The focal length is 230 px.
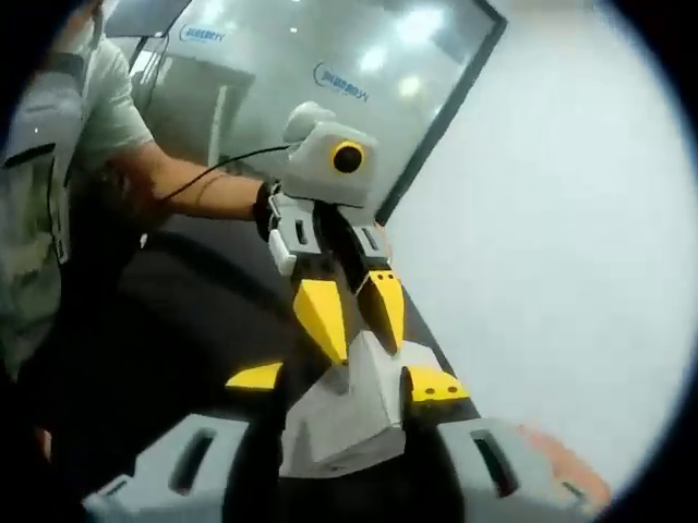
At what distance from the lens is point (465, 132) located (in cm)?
69.6

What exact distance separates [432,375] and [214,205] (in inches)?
12.57

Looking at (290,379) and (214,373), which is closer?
(214,373)

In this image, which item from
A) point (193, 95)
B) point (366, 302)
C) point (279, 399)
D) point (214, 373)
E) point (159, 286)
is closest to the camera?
point (279, 399)

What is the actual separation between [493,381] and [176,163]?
2.412ft

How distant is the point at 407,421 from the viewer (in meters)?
0.07

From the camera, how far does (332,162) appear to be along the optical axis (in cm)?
16.0

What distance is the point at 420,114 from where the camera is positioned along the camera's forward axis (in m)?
0.79

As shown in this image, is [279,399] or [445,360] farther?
[445,360]

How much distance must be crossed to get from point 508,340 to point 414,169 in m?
0.76

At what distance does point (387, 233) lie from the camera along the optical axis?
0.97 metres

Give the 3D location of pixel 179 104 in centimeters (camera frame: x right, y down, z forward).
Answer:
(-65.9, -61.9, 56.2)

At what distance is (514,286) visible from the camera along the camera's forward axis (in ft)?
1.40

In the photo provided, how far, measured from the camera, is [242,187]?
10.80 inches

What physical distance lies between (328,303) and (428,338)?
52.0 centimetres

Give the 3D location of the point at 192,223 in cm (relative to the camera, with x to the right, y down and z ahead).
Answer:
(-34.1, -8.3, 42.3)

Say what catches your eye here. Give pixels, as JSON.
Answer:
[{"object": "glass wall", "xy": [328, 65]}]

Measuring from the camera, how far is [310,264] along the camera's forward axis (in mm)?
141
